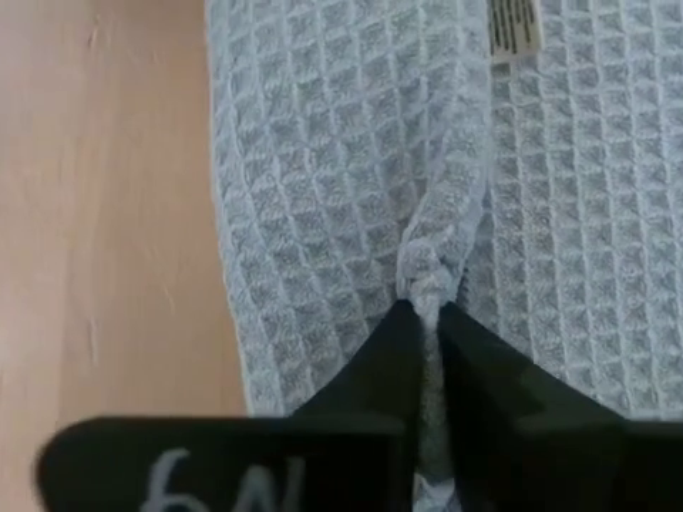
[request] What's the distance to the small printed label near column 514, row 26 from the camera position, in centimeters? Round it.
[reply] approximately 12 centimeters
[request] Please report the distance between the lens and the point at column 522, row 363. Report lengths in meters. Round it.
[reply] approximately 0.07 meters
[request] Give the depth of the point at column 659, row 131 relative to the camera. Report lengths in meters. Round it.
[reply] approximately 0.12 meters
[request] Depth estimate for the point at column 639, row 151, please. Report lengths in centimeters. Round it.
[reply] approximately 12 centimeters
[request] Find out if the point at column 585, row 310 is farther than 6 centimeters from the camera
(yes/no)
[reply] yes
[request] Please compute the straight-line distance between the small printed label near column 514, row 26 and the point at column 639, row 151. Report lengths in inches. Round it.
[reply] approximately 2 inches
